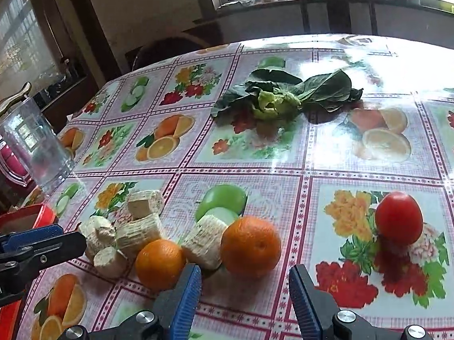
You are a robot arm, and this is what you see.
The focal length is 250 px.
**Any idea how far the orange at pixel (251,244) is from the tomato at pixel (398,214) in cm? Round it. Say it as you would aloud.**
Nine centimetres

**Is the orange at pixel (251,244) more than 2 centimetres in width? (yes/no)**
Yes

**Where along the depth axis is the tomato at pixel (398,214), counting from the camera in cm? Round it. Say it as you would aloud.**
Thirteen centimetres

